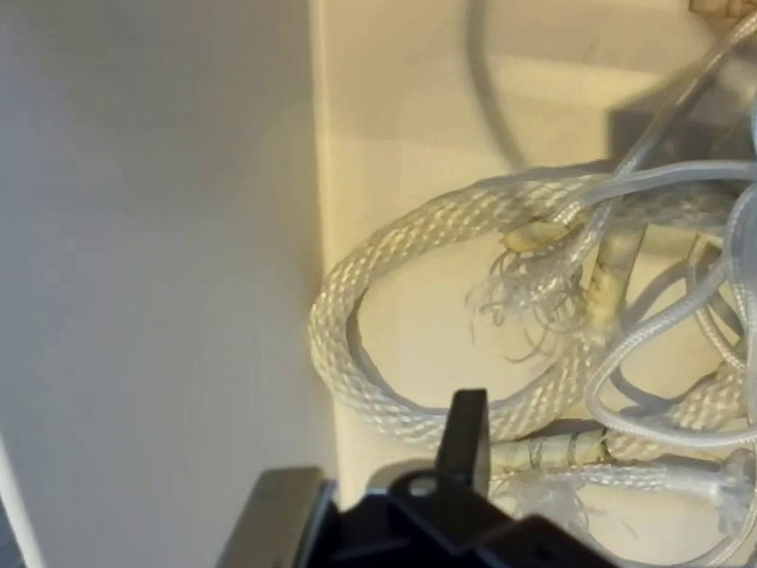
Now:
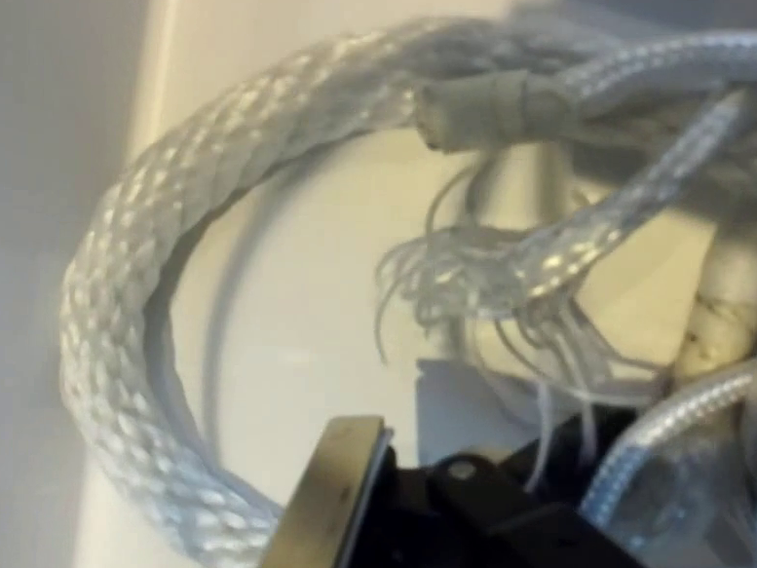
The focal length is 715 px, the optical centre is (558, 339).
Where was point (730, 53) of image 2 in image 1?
[598, 187]
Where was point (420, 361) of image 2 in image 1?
[491, 337]
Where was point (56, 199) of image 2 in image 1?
[300, 292]
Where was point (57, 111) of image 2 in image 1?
[294, 254]
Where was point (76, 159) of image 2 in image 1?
[304, 271]
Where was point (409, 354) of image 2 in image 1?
[485, 334]
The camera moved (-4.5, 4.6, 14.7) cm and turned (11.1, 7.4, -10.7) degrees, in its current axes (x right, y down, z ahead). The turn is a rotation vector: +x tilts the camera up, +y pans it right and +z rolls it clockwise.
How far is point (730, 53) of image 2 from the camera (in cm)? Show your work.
In image 1: (598, 187)
Lens distortion: small
Without the rotation = (598, 187) rotated by (-11.1, -7.4, 10.7) degrees = (520, 328)
Shift in y = 328 − 53 = 275 px
Pixels from centre = 328 − 339 = -11 px
Depth = (focal length × move down − pixels from centre × move ahead) / shift = (715 × 4.6 − (-11) × 14.7) / 275 = (3289 − (-161.7)) / 275 = 3450.7 / 275 = 12.5 cm
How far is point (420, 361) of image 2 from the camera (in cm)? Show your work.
In image 1: (491, 337)
Lens distortion: small
Without the rotation = (491, 337) rotated by (-11.1, -7.4, 10.7) degrees = (383, 456)
Shift in y = 456 − 361 = 95 px
Pixels from centre = 456 − 339 = 117 px
Depth = (focal length × move down − pixels from centre × move ahead) / shift = (715 × 4.6 − 117 × 14.7) / 95 = (3289 − 1719.9) / 95 = 1569.1 / 95 = 16.5 cm
